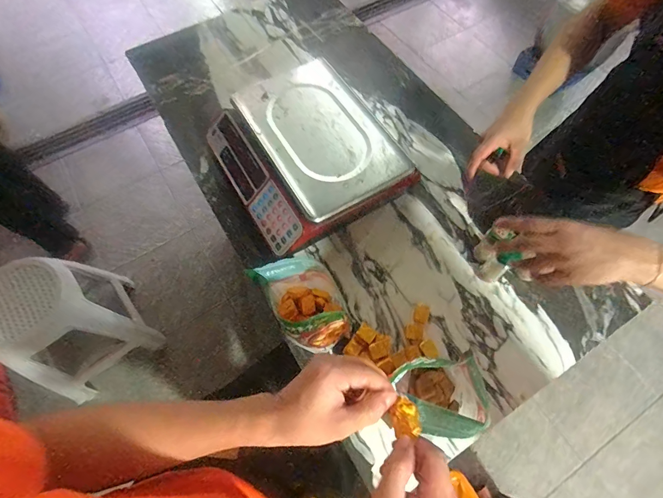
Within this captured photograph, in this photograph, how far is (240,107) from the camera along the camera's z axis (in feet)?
2.460

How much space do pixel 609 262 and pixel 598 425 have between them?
1.330 m

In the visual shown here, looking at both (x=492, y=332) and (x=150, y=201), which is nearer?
(x=492, y=332)

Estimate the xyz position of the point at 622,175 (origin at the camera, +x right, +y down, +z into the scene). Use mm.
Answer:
(592, -150, 747)

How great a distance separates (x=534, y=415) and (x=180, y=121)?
1521mm

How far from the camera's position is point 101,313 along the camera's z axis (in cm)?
129.1

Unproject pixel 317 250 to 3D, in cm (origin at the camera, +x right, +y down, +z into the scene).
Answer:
(-2.8, 0.3, 72.9)

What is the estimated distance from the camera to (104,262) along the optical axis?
1781 mm

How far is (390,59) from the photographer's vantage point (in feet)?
3.162

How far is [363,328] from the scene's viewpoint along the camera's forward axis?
630mm

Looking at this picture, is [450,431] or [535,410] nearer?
[450,431]

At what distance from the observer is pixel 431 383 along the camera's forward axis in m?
0.563

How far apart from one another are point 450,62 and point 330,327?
7.594 ft

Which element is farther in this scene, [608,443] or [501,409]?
[608,443]

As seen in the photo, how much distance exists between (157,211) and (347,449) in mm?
1669

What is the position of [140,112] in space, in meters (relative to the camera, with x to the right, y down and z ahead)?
(-1.130, -0.807, 2.180)

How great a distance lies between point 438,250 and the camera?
71.6cm

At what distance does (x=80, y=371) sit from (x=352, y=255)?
4.079ft

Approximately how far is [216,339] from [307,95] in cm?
123.3

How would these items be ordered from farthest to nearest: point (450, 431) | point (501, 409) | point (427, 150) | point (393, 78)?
point (393, 78) → point (427, 150) → point (501, 409) → point (450, 431)

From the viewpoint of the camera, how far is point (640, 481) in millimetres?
1300

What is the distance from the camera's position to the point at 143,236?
1.827 metres

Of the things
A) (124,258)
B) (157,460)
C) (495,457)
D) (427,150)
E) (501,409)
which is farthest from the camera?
(124,258)
